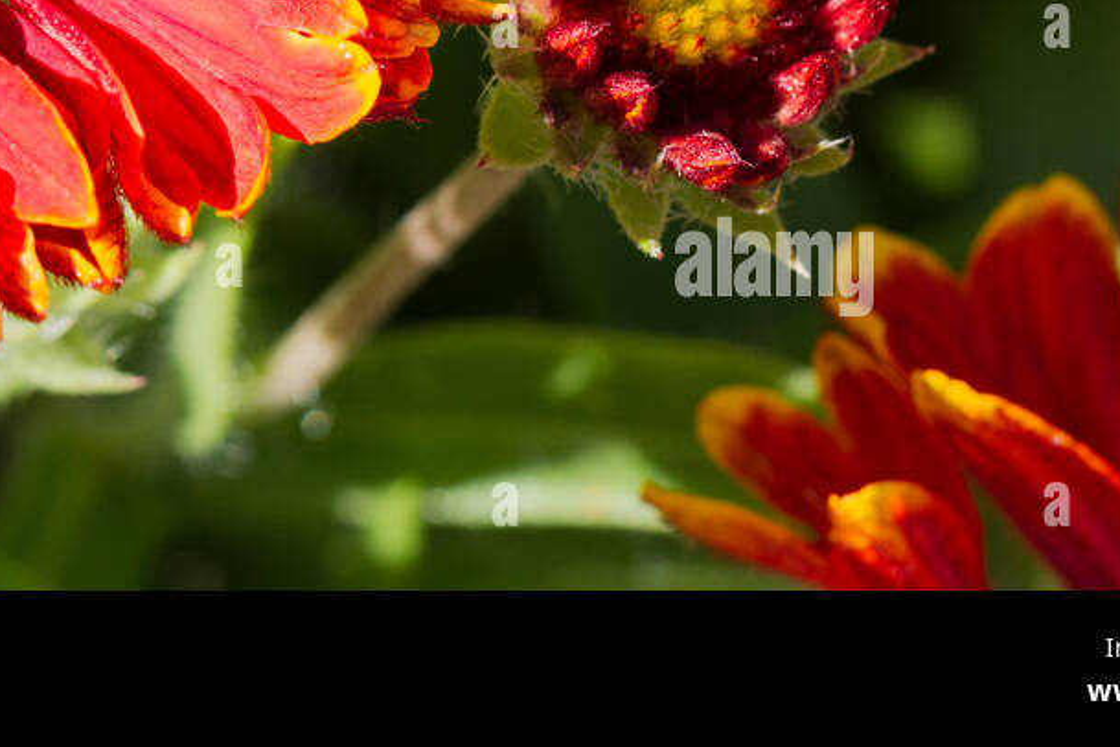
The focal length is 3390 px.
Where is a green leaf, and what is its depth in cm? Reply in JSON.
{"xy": [502, 427], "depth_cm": 22.2}
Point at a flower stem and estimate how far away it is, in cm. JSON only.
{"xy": [381, 284], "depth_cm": 19.5}
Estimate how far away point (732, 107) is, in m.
0.175
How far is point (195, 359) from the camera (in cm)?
21.4
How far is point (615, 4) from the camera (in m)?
0.176
